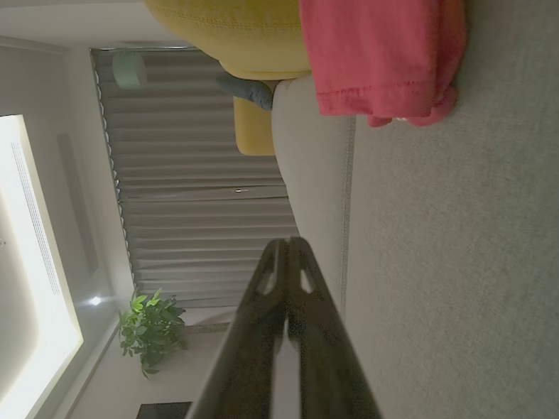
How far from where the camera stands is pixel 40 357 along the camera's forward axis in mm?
3271

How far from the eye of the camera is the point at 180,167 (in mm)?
3957

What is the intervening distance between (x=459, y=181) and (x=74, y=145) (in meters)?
4.246

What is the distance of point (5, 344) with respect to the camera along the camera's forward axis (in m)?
2.820

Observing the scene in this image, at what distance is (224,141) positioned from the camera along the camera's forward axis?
3891mm

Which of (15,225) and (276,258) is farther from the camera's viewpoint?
(15,225)

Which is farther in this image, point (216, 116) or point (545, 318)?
point (216, 116)

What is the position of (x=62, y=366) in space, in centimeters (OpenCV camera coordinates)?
(-212.4, 153.6, 336.4)

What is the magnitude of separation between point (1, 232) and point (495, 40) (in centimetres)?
358.6

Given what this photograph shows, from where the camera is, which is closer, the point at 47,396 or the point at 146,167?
the point at 47,396

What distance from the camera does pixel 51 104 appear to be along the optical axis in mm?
3327

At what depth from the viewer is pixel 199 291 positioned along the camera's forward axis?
449.7 cm

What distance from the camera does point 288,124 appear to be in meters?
1.399

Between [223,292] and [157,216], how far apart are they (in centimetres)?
128.6

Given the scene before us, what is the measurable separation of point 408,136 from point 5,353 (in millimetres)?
3700

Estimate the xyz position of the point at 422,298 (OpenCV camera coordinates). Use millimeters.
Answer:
(96, 60, 230)

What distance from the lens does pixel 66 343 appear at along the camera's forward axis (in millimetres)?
3595
